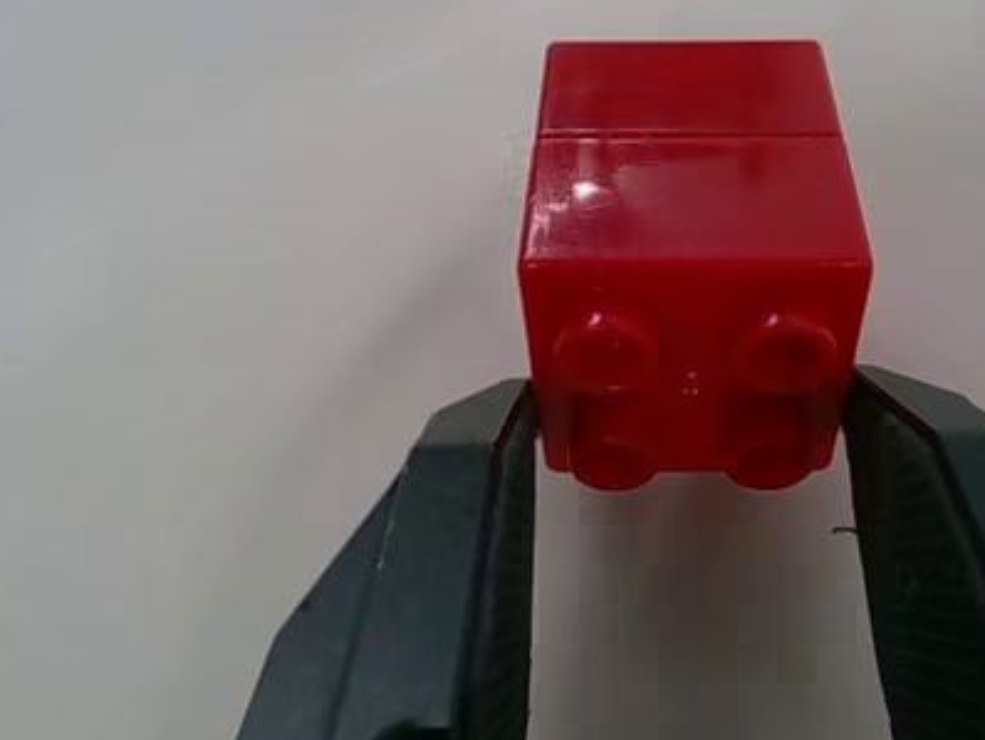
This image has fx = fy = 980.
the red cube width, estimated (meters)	0.032
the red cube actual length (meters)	0.049
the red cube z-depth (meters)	0.088
